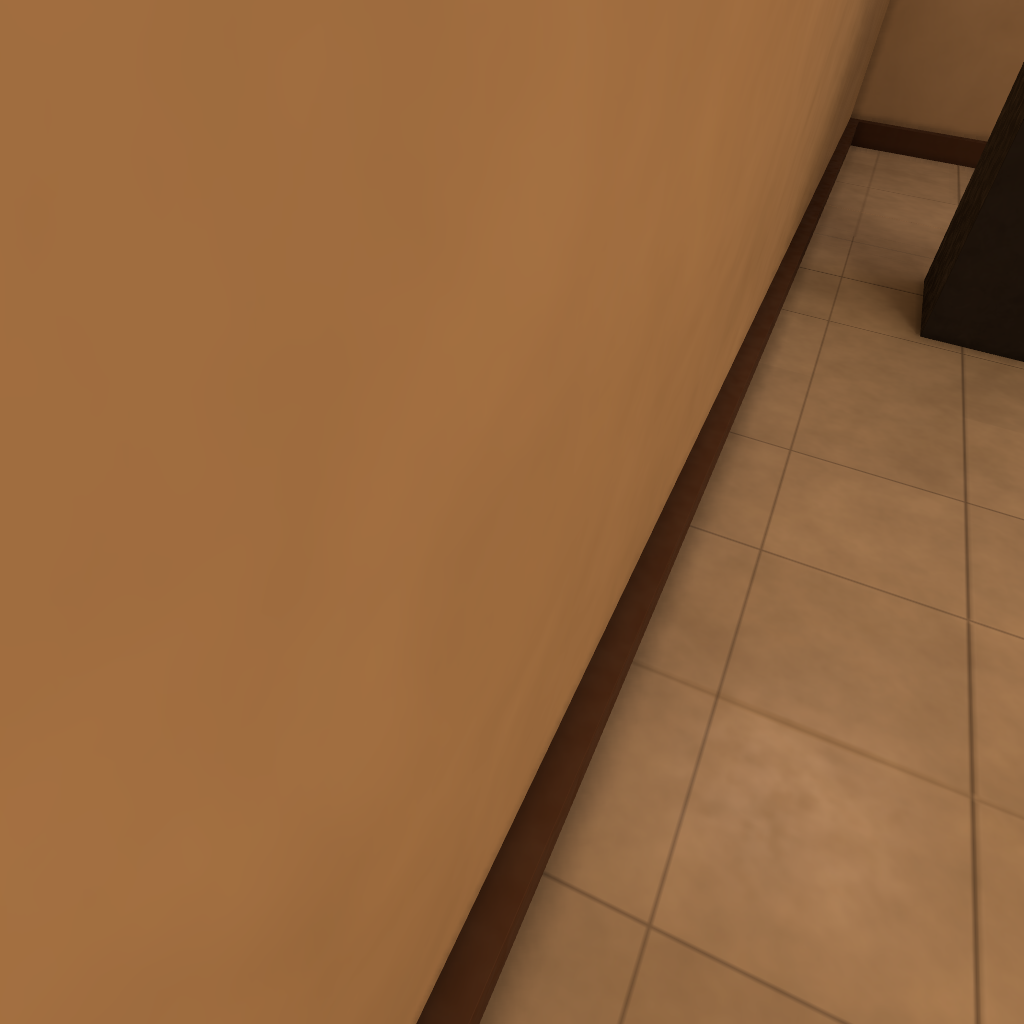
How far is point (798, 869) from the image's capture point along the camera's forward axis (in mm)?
1035

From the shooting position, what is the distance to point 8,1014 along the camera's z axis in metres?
0.190

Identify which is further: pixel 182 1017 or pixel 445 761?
pixel 445 761

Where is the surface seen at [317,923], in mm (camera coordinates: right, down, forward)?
(-101, 213, 384)

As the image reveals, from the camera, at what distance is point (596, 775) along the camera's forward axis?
3.675ft

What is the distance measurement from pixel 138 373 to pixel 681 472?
1415 mm

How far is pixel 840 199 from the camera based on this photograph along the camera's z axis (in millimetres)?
3327

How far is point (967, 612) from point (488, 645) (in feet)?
4.215

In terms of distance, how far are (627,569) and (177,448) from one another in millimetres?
1055

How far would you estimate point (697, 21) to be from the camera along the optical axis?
48.8 cm

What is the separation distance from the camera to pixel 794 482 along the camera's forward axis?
1.711m

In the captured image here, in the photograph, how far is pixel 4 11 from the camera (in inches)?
4.50

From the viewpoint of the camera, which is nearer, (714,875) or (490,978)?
(490,978)

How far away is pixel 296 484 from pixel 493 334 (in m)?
0.144

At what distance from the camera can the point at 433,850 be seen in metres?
0.576

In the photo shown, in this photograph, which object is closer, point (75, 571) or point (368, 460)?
point (75, 571)

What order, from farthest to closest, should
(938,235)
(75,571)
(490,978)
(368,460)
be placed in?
(938,235) > (490,978) > (368,460) > (75,571)

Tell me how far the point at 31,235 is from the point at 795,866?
116.3 cm

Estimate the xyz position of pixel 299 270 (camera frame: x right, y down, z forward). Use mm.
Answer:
(-57, -65, 199)

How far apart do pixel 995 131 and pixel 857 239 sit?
681 millimetres

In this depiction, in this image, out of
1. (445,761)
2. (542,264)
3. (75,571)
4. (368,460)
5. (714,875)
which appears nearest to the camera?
(75,571)

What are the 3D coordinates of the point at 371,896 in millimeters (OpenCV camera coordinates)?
(-87, 238, 460)

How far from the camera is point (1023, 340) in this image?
221.7 cm
